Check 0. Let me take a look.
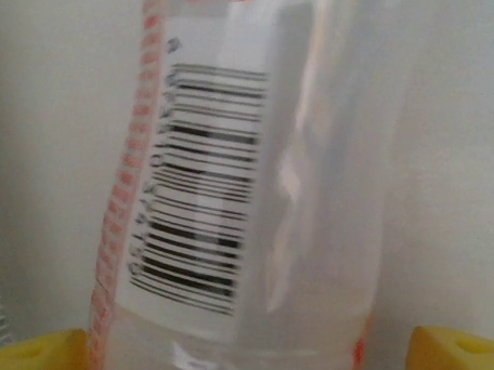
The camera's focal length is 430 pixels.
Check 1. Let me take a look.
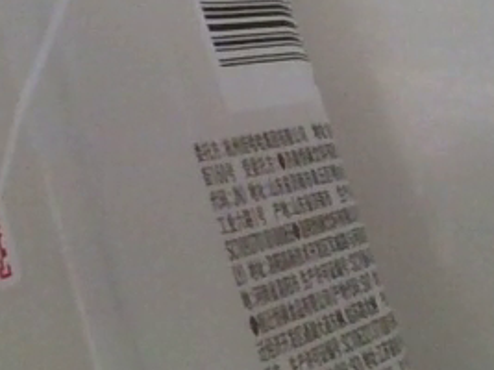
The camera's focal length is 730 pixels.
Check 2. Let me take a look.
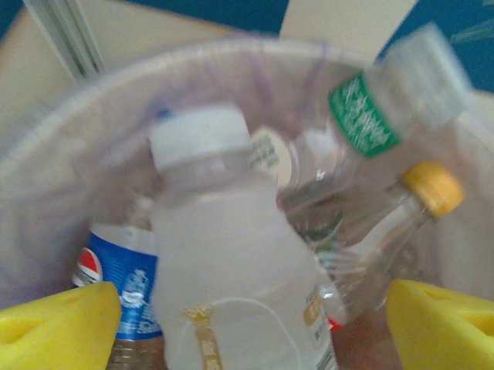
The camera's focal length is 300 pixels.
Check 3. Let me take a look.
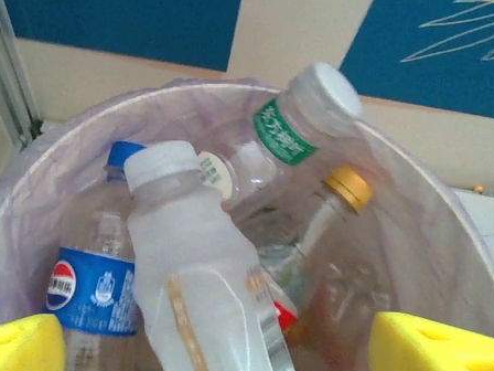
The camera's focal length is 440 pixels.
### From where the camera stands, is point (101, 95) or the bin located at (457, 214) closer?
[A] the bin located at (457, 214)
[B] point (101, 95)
A

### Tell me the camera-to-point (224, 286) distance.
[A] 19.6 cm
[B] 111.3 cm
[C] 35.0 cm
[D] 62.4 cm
A

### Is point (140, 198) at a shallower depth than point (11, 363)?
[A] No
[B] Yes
A

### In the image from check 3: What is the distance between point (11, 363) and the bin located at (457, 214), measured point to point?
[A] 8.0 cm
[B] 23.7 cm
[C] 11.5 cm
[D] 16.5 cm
B

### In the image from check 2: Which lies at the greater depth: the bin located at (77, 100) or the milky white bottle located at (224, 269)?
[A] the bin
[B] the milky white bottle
A

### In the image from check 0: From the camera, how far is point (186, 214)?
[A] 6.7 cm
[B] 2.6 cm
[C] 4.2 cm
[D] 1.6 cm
A

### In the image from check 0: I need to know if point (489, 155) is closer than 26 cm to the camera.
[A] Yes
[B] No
A

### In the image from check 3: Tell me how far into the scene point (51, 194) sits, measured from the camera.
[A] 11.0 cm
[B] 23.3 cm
B

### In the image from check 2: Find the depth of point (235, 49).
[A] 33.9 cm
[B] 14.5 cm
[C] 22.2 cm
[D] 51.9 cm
B

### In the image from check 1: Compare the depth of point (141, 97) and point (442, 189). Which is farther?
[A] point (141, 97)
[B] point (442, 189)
B

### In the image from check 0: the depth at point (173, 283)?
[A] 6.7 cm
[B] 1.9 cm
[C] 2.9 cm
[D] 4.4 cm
A

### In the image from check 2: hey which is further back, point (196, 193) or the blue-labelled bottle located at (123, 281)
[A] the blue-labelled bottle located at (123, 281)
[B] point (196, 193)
A

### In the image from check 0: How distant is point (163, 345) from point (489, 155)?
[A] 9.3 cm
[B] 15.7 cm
A

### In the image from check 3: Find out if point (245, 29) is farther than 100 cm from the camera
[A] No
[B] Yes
A

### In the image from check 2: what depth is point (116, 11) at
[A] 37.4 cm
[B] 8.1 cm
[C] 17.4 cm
A

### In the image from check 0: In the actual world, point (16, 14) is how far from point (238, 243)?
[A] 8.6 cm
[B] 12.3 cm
B

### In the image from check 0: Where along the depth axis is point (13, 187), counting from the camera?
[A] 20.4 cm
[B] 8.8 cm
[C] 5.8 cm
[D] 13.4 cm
D

